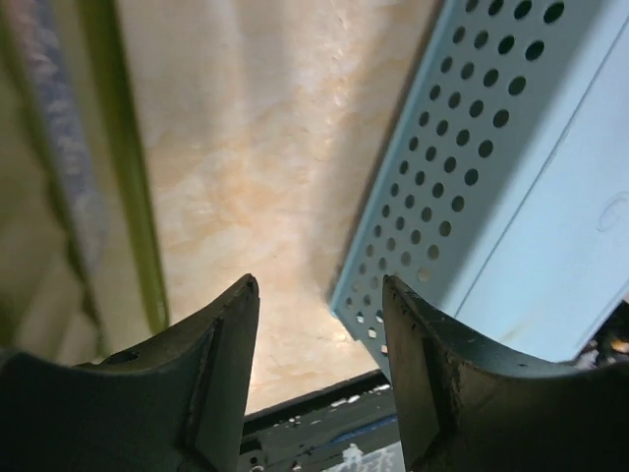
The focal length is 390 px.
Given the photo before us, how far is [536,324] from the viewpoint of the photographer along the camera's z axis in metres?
0.26

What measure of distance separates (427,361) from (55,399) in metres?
0.07

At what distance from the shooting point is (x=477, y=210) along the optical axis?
0.19 m

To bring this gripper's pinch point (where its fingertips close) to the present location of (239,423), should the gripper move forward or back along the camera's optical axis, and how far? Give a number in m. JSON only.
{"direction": "back", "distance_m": 0.034}

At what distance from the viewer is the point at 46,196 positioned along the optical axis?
0.622ft

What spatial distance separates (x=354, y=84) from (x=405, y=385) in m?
0.17

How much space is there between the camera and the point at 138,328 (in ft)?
0.82

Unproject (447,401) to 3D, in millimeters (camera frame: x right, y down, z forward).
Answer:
(25, 32, 73)

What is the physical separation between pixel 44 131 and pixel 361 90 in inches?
6.32

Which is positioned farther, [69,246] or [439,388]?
[69,246]

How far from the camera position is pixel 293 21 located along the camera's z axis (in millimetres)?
188

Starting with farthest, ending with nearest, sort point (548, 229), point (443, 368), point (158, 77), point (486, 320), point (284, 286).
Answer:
point (284, 286)
point (486, 320)
point (548, 229)
point (158, 77)
point (443, 368)

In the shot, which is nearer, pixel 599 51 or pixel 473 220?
pixel 599 51

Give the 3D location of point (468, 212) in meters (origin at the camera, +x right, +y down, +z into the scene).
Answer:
(0.075, -0.012, 0.194)

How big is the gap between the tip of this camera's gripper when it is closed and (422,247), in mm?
92

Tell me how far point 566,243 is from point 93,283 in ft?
0.90

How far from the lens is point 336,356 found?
339mm

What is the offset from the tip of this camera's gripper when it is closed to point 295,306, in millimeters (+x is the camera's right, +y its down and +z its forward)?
(-19, 33, 141)

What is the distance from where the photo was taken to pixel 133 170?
0.650 ft

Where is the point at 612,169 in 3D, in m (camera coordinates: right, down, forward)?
(0.153, -0.035, 0.197)

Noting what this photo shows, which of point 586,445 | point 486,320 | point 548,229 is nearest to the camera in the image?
point 586,445

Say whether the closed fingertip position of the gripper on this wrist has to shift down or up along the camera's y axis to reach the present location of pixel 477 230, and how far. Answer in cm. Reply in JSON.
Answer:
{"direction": "up", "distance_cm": 2.2}

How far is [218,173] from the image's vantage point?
215mm

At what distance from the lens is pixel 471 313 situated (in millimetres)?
217

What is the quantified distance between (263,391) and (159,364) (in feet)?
0.94

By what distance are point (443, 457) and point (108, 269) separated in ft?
0.68

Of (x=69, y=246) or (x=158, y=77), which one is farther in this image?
(x=69, y=246)
